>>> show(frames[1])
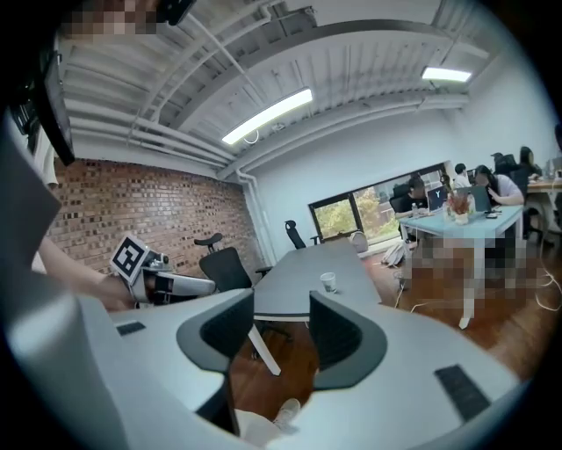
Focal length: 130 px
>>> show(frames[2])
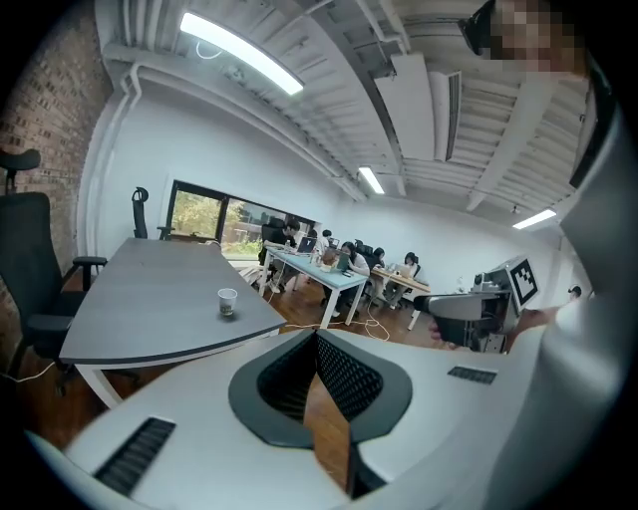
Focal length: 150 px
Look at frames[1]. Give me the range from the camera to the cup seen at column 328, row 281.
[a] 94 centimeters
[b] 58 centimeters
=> b
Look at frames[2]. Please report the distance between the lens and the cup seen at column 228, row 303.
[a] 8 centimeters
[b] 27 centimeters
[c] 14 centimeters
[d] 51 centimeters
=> d
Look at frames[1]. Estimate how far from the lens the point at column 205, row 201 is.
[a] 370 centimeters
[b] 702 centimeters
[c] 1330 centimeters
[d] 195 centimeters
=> d
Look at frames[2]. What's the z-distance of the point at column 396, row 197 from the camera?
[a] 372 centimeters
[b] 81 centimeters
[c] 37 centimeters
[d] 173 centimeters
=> a
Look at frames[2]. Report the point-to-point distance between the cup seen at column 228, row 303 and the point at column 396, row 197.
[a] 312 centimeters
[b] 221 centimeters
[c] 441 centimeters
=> c
